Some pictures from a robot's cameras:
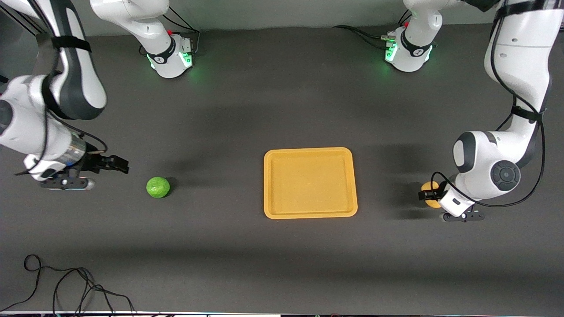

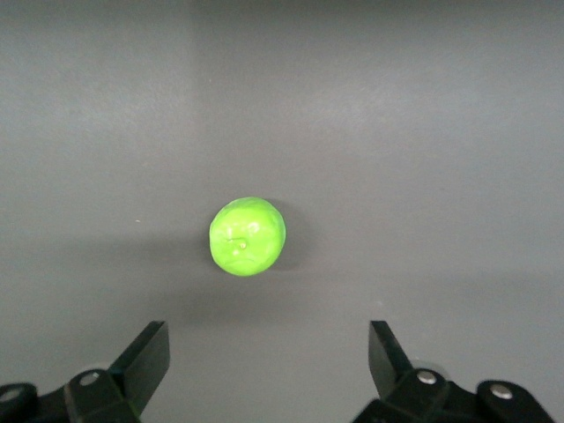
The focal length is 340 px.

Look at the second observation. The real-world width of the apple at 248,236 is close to 69 mm.
